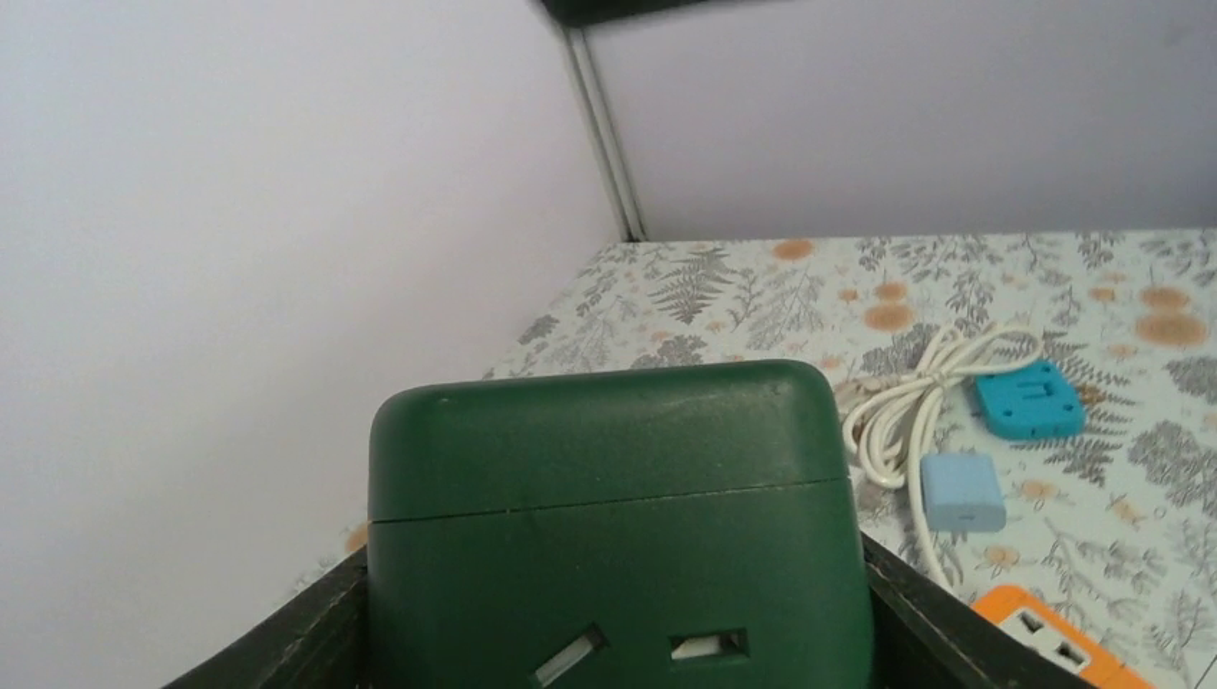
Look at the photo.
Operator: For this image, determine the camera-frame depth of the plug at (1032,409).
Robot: 0.419 m.
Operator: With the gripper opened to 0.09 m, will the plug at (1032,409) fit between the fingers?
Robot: Yes.
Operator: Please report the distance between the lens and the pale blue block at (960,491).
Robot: 0.374 m.
